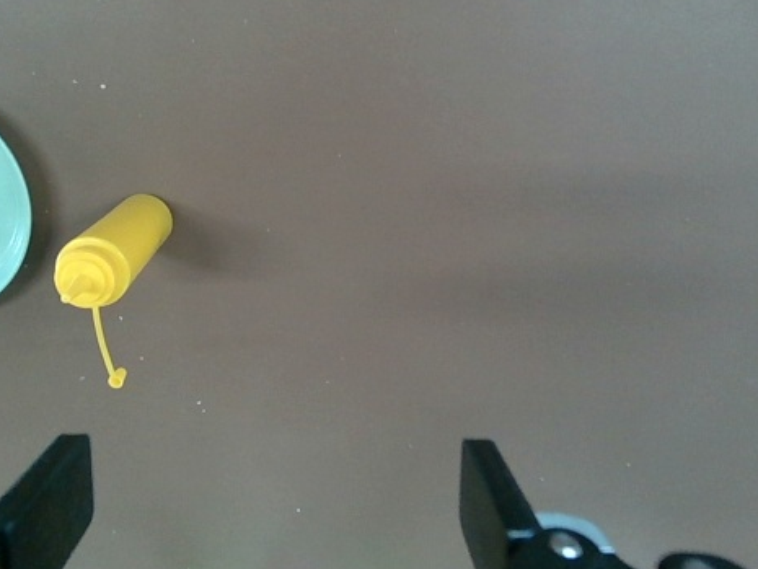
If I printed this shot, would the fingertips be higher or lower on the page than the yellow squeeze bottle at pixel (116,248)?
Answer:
lower
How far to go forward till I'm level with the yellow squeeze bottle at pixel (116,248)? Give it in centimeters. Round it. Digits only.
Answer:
25
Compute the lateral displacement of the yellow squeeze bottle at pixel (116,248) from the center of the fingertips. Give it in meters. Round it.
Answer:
0.12 left
